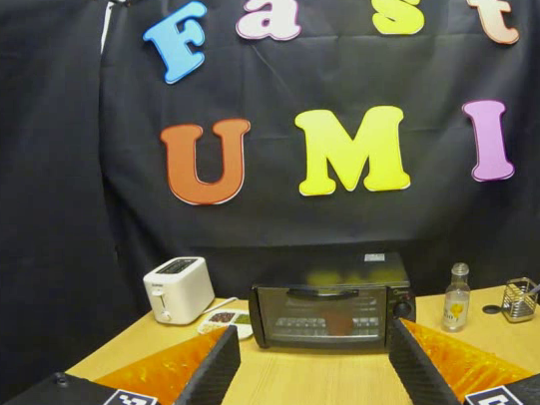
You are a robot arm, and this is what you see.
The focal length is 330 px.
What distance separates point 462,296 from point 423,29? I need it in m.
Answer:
Approx. 0.944 meters
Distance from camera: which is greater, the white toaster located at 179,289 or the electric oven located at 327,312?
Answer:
The white toaster
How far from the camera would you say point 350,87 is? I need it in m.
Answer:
Approx. 0.914 meters
